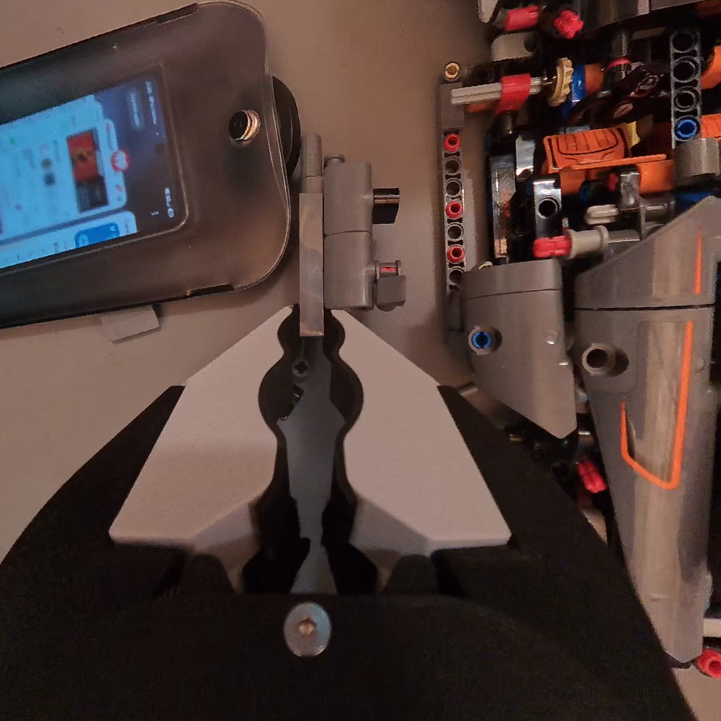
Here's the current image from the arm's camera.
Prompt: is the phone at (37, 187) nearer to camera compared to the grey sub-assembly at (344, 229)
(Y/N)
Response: N

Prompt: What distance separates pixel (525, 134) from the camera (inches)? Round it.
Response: Looks like 6 in.

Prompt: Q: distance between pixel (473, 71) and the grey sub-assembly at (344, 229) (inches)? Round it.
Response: 3 in or so.

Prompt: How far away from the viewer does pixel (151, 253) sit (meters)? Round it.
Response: Somewhere near 0.15 m.

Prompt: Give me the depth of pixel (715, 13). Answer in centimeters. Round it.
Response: Somewhere near 12 cm.

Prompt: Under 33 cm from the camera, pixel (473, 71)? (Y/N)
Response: Y

